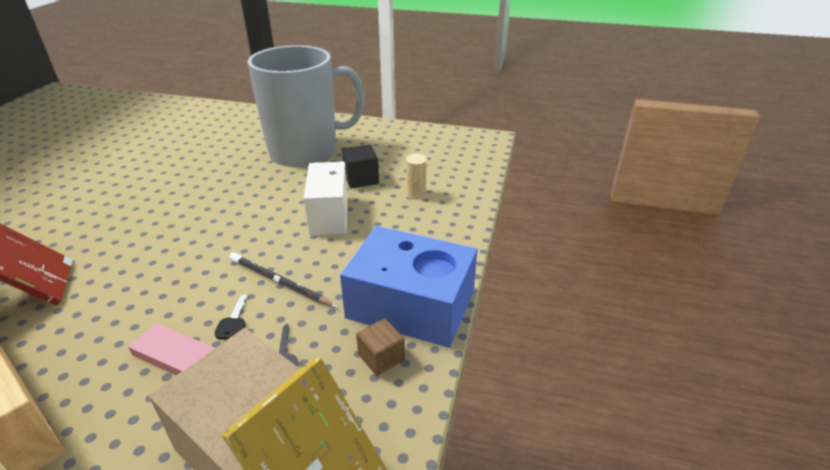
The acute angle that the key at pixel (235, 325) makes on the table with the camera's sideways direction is 87 degrees.
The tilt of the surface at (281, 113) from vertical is 1 degree.
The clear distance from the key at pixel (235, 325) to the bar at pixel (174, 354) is 1.4 centimetres.
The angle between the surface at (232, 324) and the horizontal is 0 degrees.
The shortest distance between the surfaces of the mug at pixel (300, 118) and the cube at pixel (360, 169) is 4.0 centimetres.
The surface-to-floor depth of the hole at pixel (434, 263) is 1.0 centimetres.
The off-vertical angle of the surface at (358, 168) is 0 degrees.
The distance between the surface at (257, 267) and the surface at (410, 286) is 16.5 centimetres.
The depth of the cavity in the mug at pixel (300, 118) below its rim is 11.3 centimetres.
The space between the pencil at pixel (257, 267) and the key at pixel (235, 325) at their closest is 2.7 centimetres.
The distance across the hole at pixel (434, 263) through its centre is 3.6 centimetres.
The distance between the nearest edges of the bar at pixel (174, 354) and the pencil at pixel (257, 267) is 8.6 centimetres.
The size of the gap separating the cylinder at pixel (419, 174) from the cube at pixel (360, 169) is 3.7 centimetres.
